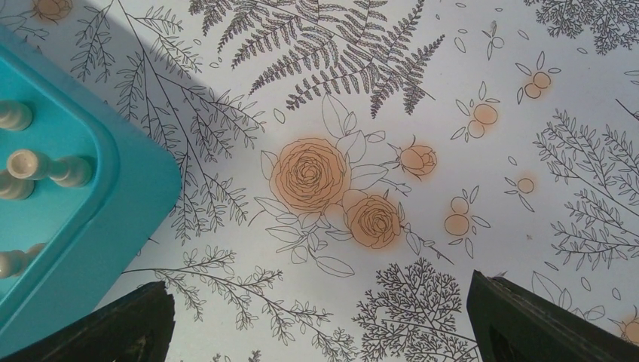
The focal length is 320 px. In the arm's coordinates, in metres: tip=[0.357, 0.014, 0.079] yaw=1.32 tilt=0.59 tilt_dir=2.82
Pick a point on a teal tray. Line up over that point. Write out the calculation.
Teal tray: at (96, 220)
Spot straight below the gripper: (322, 270)
Offset right in the image ~ -0.084 m
Offset up in the image ~ 0.024 m
Image right, in the arm's axes = (cos(yaw), sin(yaw)) = (cos(1.32), sin(1.32)) = (0.248, 0.969)
Image up, in the arm's axes = (-sin(yaw), cos(yaw)) = (-0.969, 0.248)
Move = offset right * image right + offset up * image up = -0.084 * (0.248, 0.969) + 0.024 * (-0.969, 0.248) = (-0.044, -0.075) m
New position = tip + move = (0.357, 0.014) + (-0.044, -0.075) = (0.313, -0.061) m
Length of the move = sqrt((-0.044)**2 + (-0.075)**2) = 0.087 m
Lined up before moving (within 0.02 m)? 0.087 >= 0.02, so no
